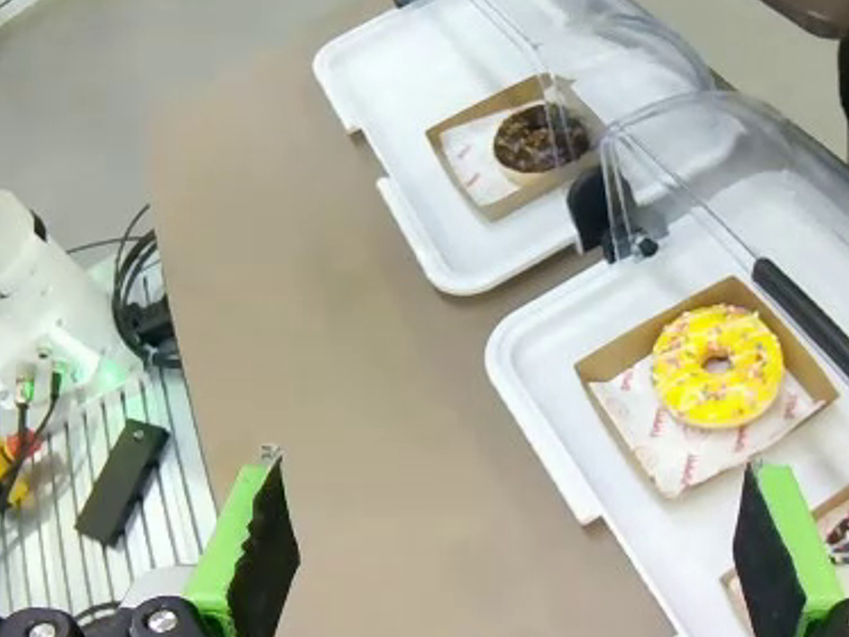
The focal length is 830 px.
required jaw opening for the yellow donut (cm): 9.4
camera-to-yellow donut distance (cm): 54.2
